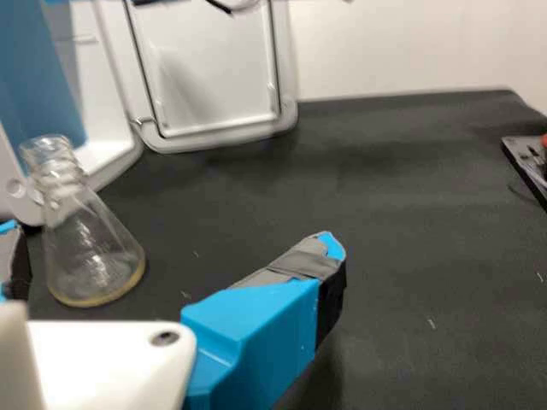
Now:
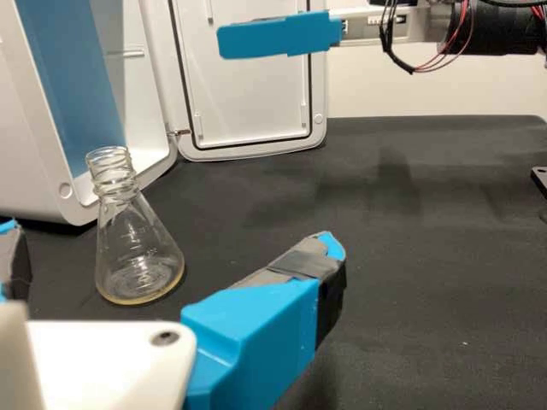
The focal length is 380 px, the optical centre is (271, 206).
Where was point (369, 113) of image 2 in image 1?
[341, 94]
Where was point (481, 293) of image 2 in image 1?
[453, 269]
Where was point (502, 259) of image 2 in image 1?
[473, 233]
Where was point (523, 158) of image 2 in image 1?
[492, 129]
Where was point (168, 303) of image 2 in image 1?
[128, 303]
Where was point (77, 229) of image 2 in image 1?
[31, 228]
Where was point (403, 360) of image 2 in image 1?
[374, 345]
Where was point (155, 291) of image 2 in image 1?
[114, 291]
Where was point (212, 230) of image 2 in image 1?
[178, 222]
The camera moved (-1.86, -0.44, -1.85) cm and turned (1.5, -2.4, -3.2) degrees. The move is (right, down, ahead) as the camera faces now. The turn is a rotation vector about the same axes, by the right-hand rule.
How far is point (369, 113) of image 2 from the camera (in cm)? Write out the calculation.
Match in image 1: (341, 94)
Lens distortion: small
Without the rotation = (341, 94) rotated by (-1.5, 2.4, 3.2) degrees = (363, 108)
Parallax in x = 363 - 369 = -6 px, too small to triangulate
Estimated depth ~ 82.3 cm
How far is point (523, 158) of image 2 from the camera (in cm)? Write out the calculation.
Match in image 1: (492, 129)
Lens distortion: small
Without the rotation = (492, 129) rotated by (-1.5, 2.4, 3.2) degrees = (517, 151)
Parallax in y = 151 - 158 = -7 px, too small to triangulate
Estimated depth ~ 57.3 cm
